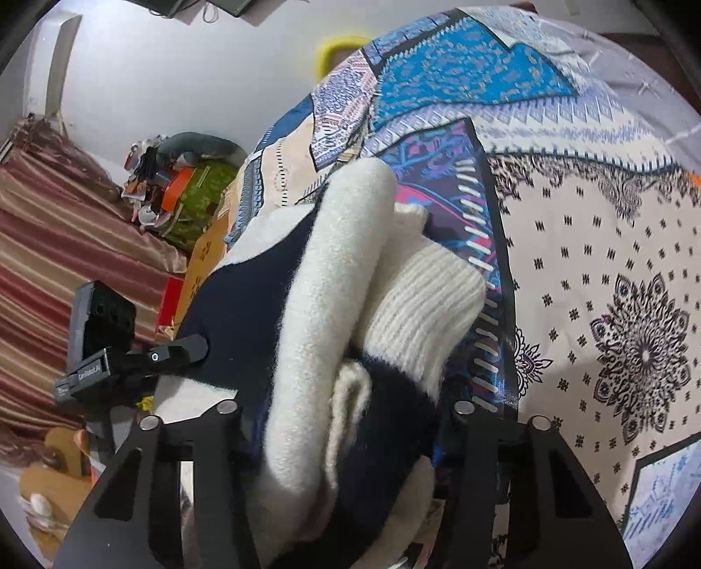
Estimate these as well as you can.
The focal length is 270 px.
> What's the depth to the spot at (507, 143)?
15.2 cm
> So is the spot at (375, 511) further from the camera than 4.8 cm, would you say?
Yes
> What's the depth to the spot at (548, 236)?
12.4 cm
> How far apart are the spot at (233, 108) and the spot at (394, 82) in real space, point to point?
130.9 cm
